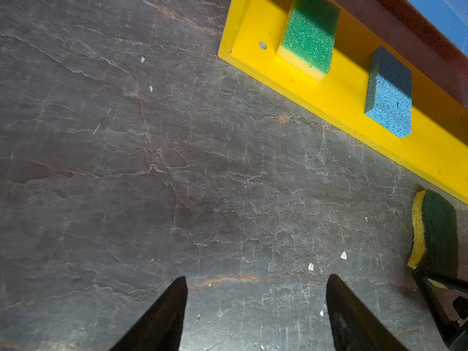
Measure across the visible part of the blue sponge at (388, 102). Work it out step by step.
True size ~ 12.4 cm
Edges: (388, 130), (389, 52)
Size in the image = sqrt((389 - 388)**2 + (130 - 52)**2) = 78 px
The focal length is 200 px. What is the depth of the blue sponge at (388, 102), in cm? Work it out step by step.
Depth = focal length * true size / size in the image = 200 * 12.4 / 78 = 31.8 cm
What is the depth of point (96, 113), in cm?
16.7
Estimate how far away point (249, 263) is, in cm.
18.9
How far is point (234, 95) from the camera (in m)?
0.22
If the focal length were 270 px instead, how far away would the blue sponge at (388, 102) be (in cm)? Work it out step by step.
Depth = focal length * true size / size in the image = 270 * 12.4 / 78 = 42.9 cm
